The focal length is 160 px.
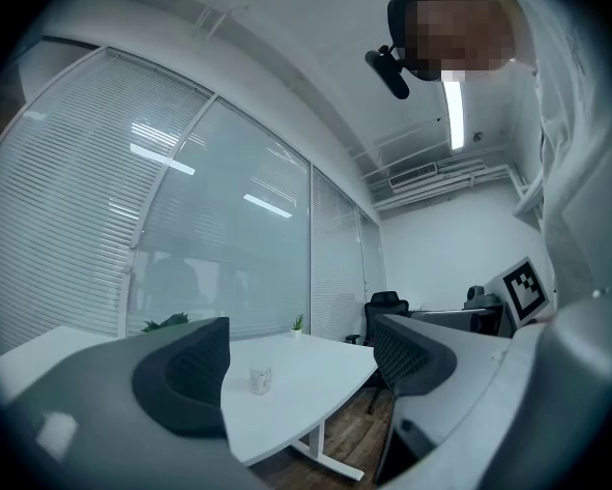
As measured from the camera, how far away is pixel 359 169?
266.9 cm

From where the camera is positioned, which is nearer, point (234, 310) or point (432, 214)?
point (234, 310)

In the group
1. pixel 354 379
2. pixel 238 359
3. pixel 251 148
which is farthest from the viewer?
pixel 251 148

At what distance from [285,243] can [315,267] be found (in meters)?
0.322

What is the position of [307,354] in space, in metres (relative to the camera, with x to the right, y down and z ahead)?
(0.004, 0.441, 0.556)

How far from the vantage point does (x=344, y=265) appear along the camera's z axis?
152.7cm

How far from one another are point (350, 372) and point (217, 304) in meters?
0.611

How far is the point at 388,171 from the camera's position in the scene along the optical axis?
260.5cm

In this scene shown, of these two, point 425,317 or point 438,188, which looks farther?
point 438,188

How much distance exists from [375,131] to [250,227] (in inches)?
91.30

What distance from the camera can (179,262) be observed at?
22.01 inches

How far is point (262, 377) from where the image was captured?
0.297 meters

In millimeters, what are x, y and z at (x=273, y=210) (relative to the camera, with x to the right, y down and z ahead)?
(-212, -226, 1007)

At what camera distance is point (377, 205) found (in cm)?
277.4

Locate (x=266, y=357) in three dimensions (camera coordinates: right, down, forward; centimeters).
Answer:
(-14.6, 42.2, 50.4)

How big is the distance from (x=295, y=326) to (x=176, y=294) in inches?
23.79

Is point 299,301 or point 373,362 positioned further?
point 299,301

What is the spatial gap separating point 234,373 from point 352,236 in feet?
5.598

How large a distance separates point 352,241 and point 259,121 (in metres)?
1.515

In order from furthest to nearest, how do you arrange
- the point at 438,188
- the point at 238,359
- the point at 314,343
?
1. the point at 438,188
2. the point at 314,343
3. the point at 238,359

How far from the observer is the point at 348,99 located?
4.948ft

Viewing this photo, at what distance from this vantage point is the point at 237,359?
1.491 ft

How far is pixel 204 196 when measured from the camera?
682 millimetres
